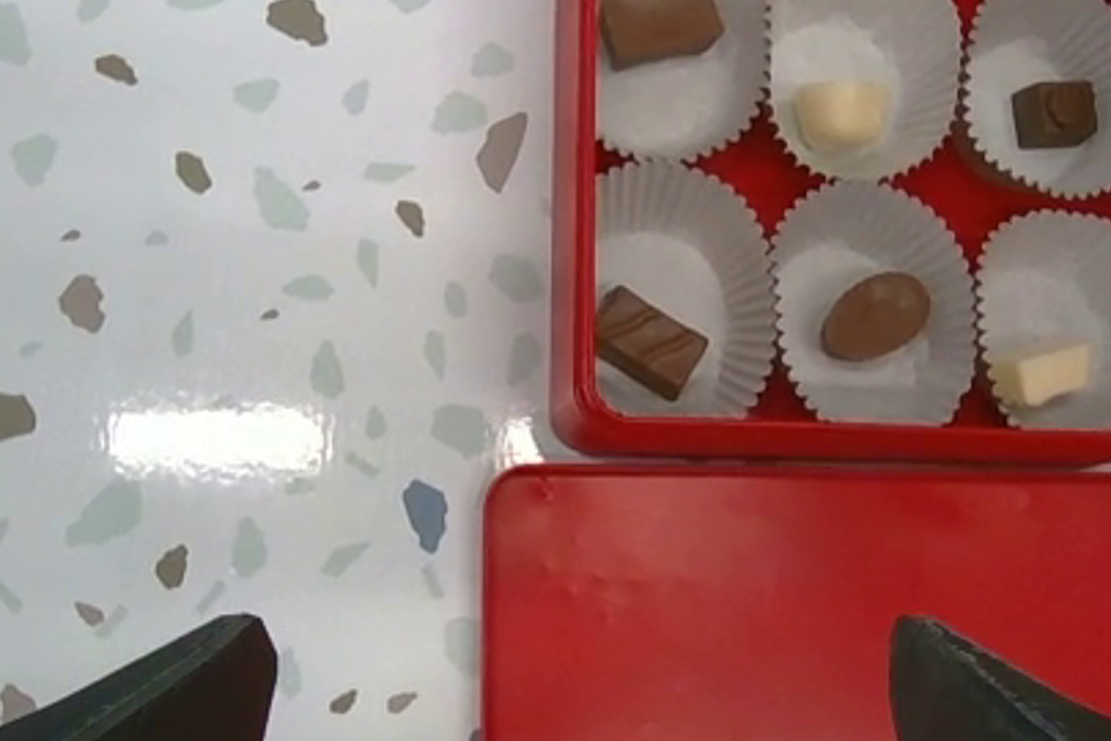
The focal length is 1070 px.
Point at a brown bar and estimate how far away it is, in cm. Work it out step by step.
Pixel: (651, 347)
Opposite edges: (625, 373), (661, 314)
Span in the image = sqrt((661 - 625)^2 + (373 - 314)^2) = 69 px
True span ≈ 2.1 cm
Distance = focal length * true span / span in the image = 1070 * 2.1 / 69 = 32.6 cm
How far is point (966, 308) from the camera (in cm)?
33.5
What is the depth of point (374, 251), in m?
0.33
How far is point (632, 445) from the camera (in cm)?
30.6
